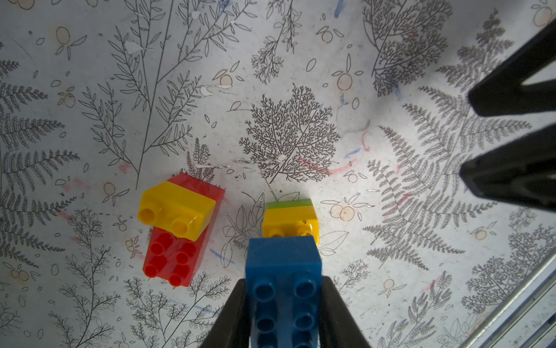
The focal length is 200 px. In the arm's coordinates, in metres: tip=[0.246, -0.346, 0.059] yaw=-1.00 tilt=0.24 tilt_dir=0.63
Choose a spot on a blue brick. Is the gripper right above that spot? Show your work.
Blue brick: at (284, 264)
Going straight down, the gripper lands at: (281, 286)
Error right in the picture ≈ 0.001 m
Error up in the picture ≈ 0.021 m
Picture right, in the arm's axes = (cos(yaw), sin(yaw)) = (cos(-1.00), sin(-1.00)) = (0.540, -0.841)
Picture up, in the arm's axes = (-sin(yaw), cos(yaw)) = (0.841, 0.540)
Move = error right × picture right + error up × picture up = 0.001 × (0.540, -0.841) + 0.021 × (0.841, 0.540) = (0.018, 0.010) m
Goal = tip + move = (0.246, -0.346) + (0.018, 0.010) = (0.264, -0.336) m
Length of the move = √(0.018² + 0.010²) = 0.021 m
Lined up (within 0.02 m)? 0.021 ≥ 0.02, so no
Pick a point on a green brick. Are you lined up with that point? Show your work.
Green brick: at (304, 202)
Going straight down, the gripper lands at: (281, 286)
Error right in the picture ≈ 0.014 m
Error up in the picture ≈ 0.024 m
Picture right, in the arm's axes = (cos(yaw), sin(yaw)) = (cos(-1.00), sin(-1.00)) = (0.540, -0.841)
Picture up, in the arm's axes = (-sin(yaw), cos(yaw)) = (0.841, 0.540)
Move = error right × picture right + error up × picture up = 0.014 × (0.540, -0.841) + 0.024 × (0.841, 0.540) = (0.028, 0.001) m
Goal = tip + move = (0.246, -0.346) + (0.028, 0.001) = (0.274, -0.345) m
Length of the move = √(0.028² + 0.001²) = 0.028 m
Lined up (within 0.02 m)? 0.028 ≥ 0.02, so no
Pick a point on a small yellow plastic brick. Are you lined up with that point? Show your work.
Small yellow plastic brick: at (294, 221)
Going straight down, the gripper lands at: (281, 286)
Error right in the picture ≈ 0.007 m
Error up in the picture ≈ 0.022 m
Picture right, in the arm's axes = (cos(yaw), sin(yaw)) = (cos(-1.00), sin(-1.00)) = (0.540, -0.841)
Picture up, in the arm's axes = (-sin(yaw), cos(yaw)) = (0.841, 0.540)
Move = error right × picture right + error up × picture up = 0.007 × (0.540, -0.841) + 0.022 × (0.841, 0.540) = (0.022, 0.006) m
Goal = tip + move = (0.246, -0.346) + (0.022, 0.006) = (0.268, -0.340) m
Length of the move = √(0.022² + 0.006²) = 0.023 m
Lined up (within 0.02 m)? 0.023 ≥ 0.02, so no
